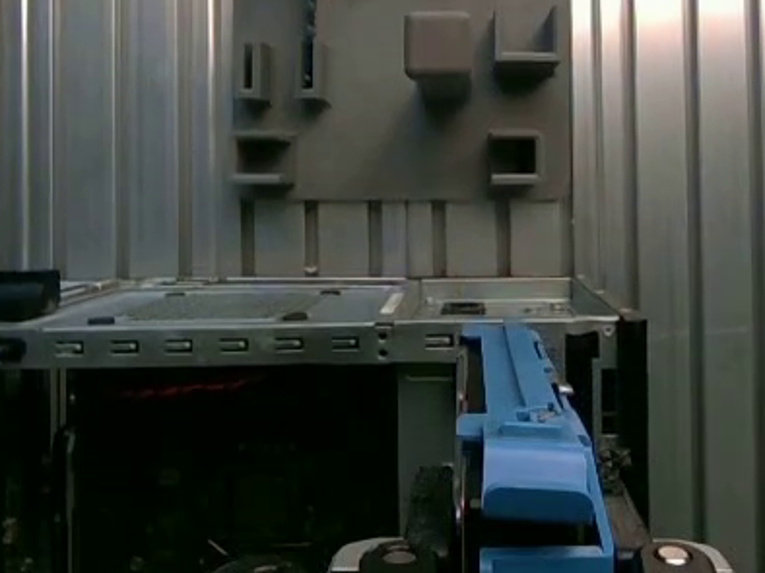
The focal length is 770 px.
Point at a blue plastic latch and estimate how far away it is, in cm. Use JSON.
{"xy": [538, 461], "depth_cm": 12.3}
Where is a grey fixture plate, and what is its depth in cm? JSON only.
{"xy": [383, 127], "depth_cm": 46.8}
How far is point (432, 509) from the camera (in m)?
0.131
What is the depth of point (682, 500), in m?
0.471
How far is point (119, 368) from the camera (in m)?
0.305
